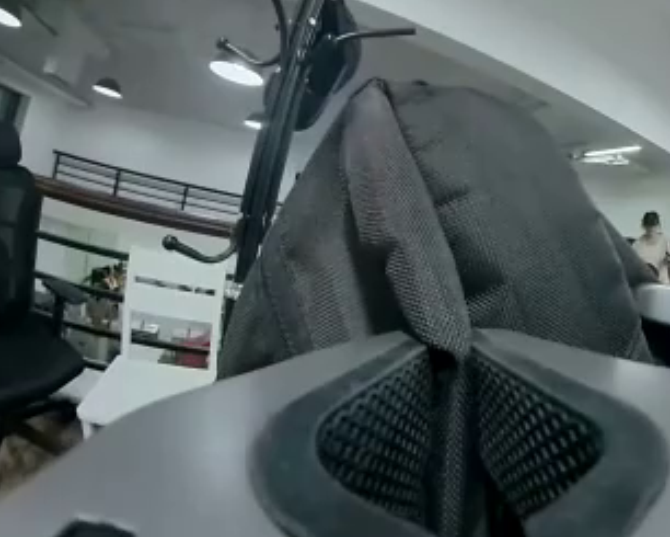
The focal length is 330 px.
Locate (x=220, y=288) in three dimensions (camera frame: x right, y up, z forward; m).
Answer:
(-0.425, -0.081, 1.310)

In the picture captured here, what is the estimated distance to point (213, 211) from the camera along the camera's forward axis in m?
6.663

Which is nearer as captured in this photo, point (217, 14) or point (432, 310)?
point (432, 310)

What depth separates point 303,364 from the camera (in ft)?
0.323

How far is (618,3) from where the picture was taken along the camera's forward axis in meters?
1.428

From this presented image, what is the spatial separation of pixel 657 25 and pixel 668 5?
24.3 cm

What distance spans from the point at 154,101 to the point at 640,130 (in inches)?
276.22

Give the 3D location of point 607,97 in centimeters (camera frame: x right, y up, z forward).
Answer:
(200.2, 120.3, 166.7)

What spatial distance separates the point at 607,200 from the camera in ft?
14.928

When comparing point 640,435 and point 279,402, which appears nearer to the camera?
point 640,435

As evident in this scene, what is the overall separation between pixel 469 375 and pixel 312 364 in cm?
4.8

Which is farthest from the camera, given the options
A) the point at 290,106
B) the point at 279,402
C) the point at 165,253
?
the point at 165,253

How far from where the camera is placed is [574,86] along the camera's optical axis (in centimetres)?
159.3

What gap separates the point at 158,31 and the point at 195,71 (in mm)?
828

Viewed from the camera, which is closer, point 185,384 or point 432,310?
point 432,310

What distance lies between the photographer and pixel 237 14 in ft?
11.126

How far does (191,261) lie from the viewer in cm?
128.0

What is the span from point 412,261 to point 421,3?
6.121 feet

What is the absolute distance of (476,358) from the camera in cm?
9.9

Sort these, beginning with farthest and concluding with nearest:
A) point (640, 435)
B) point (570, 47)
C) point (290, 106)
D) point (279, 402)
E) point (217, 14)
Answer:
point (217, 14), point (570, 47), point (290, 106), point (279, 402), point (640, 435)

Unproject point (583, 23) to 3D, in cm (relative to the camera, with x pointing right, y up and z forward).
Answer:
(172.7, 173.1, 147.1)

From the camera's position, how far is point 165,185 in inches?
250.84

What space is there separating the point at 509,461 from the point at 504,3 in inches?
89.61
